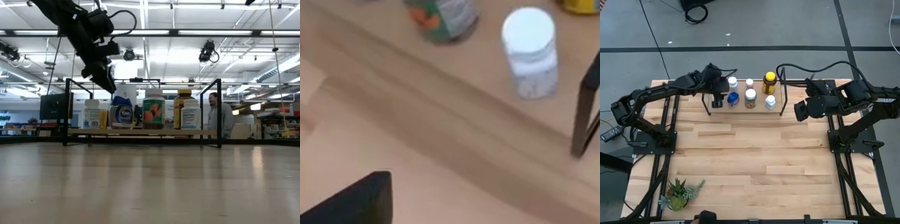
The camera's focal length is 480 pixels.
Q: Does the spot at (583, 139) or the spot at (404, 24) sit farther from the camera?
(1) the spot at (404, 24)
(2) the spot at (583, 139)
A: (1) the spot at (404, 24)
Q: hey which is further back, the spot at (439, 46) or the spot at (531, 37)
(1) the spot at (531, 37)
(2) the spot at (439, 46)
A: (2) the spot at (439, 46)
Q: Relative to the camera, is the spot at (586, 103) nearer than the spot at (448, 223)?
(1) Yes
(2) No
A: (1) Yes
